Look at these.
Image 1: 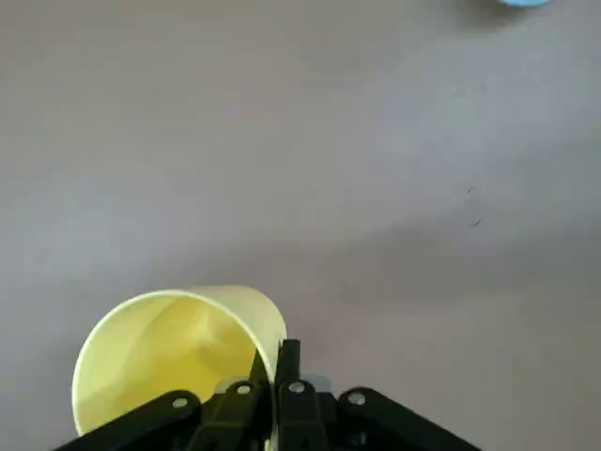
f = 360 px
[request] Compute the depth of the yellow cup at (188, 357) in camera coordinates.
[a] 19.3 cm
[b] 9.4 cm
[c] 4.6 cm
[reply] a
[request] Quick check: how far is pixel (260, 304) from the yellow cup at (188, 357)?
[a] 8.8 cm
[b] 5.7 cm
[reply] b
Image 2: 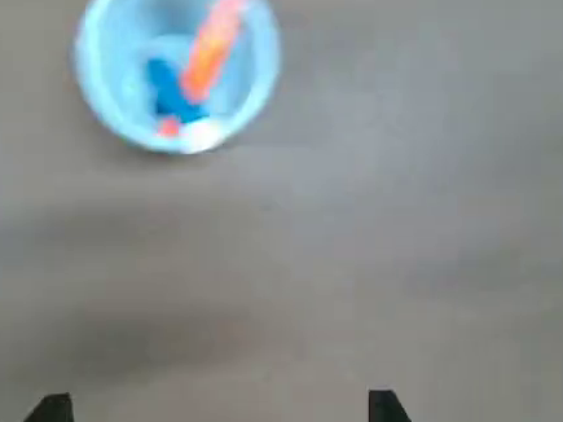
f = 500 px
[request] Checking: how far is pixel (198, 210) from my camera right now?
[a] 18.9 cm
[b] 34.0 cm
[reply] b
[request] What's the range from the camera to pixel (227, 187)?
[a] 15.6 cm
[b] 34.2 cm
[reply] b
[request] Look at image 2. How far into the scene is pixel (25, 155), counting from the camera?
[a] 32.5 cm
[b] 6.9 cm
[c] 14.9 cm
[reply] a
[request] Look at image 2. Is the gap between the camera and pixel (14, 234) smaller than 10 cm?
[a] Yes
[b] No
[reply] b
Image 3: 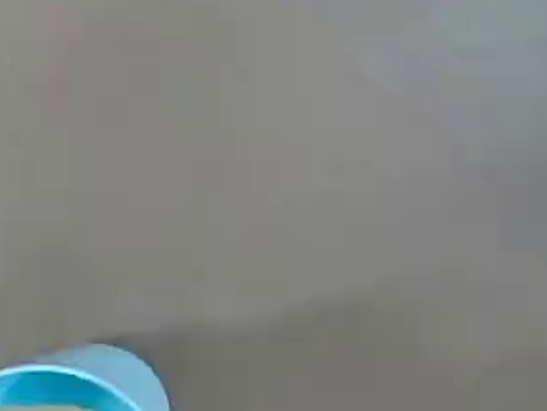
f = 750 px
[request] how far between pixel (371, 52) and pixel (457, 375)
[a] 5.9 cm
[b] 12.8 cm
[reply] b
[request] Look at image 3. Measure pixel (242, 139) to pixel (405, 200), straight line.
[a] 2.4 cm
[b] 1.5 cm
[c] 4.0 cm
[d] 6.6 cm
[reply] d
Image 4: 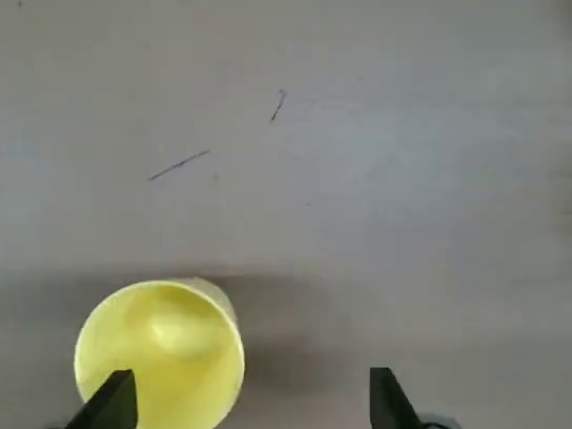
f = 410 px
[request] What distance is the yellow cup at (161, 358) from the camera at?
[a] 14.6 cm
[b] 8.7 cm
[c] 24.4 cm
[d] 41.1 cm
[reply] c
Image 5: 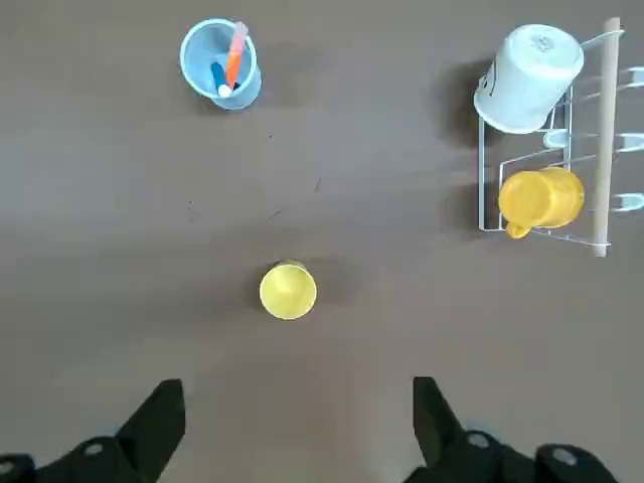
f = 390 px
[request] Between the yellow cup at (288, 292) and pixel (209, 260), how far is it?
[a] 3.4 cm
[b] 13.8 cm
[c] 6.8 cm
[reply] b
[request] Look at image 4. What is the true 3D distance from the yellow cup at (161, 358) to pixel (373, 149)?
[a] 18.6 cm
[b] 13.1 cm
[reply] a
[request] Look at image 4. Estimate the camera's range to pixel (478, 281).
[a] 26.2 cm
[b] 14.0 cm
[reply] a
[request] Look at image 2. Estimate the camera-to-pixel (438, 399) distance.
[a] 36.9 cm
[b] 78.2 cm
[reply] a
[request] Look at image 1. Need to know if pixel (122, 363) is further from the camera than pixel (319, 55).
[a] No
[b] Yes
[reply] a
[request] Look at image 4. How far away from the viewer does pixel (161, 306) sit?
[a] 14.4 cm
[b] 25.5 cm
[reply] b
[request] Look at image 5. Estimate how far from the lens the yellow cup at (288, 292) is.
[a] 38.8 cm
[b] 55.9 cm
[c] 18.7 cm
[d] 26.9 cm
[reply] b
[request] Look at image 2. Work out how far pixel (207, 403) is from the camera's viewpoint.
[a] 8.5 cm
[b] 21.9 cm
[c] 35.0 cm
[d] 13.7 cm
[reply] c
